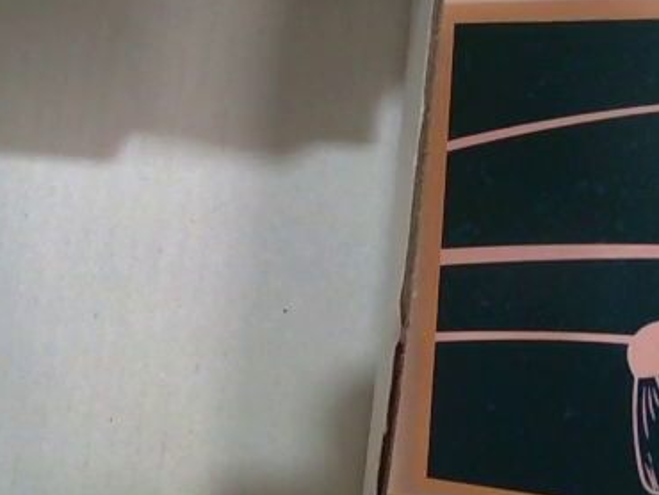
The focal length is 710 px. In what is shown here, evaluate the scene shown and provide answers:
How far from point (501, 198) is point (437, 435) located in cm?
17.1

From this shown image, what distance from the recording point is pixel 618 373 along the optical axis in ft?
1.51

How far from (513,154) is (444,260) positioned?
7.9 centimetres

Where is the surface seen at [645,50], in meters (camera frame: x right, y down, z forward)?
(0.177, -0.110, 0.415)

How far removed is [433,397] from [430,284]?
3.23 inches

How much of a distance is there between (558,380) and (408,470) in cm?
12.4

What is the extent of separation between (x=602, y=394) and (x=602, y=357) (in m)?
0.03

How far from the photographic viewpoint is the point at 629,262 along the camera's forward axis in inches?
17.43

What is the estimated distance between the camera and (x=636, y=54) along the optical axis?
0.42 meters

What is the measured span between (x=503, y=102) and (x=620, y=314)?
150 mm

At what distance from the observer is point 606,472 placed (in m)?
0.48

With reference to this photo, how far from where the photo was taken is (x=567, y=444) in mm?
478

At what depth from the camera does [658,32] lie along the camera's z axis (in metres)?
0.41

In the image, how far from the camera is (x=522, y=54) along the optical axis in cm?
42.9

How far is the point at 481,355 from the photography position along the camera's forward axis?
0.48m

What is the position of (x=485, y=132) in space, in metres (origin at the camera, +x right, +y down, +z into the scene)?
(0.094, -0.070, 0.444)

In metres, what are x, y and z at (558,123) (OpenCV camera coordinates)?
(0.135, -0.073, 0.433)

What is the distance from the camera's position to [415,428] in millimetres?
499
